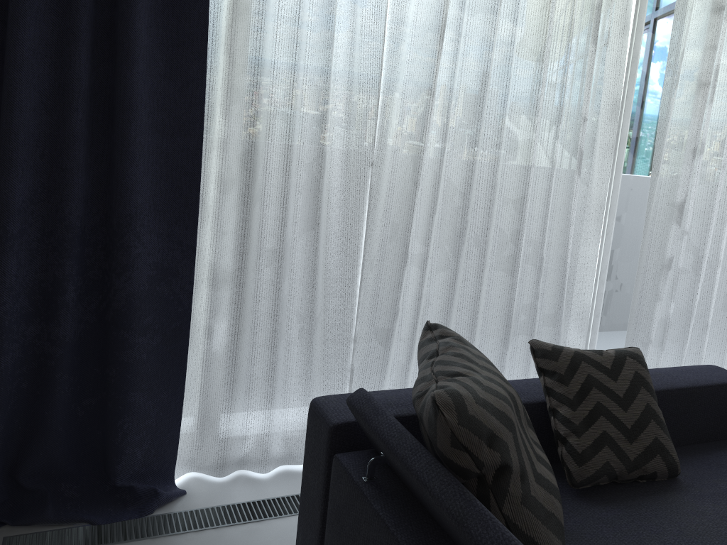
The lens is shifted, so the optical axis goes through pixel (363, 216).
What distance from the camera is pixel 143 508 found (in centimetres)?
193

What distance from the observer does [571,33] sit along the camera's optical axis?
2.45m

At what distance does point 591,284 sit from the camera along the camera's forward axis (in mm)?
2708

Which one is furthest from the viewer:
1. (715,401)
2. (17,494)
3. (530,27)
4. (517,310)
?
(517,310)

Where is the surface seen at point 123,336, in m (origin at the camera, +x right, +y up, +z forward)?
(-0.72, -0.36, 1.87)

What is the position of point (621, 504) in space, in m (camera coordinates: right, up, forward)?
(0.68, -0.76, 1.64)

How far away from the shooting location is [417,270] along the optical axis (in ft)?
7.72

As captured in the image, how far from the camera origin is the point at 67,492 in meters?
1.92

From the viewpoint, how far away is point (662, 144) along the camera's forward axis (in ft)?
8.78

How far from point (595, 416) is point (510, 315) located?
795 mm

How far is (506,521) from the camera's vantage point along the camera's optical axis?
120 cm

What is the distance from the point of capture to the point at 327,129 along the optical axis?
6.84ft

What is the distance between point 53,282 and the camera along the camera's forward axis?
1785 mm

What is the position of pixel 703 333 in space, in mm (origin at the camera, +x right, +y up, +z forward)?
(1608, -554, 2962)

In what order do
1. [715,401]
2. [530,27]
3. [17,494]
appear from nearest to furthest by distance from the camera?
1. [17,494]
2. [715,401]
3. [530,27]

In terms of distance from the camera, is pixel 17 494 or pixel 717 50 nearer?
pixel 17 494

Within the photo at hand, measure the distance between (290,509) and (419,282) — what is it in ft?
2.91

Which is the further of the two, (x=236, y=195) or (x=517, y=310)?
(x=517, y=310)

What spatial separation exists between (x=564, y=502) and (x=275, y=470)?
105 centimetres

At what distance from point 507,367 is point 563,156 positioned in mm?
905

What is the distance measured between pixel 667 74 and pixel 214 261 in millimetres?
2006

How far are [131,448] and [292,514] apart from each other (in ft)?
1.80

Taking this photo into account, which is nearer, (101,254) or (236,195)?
(101,254)
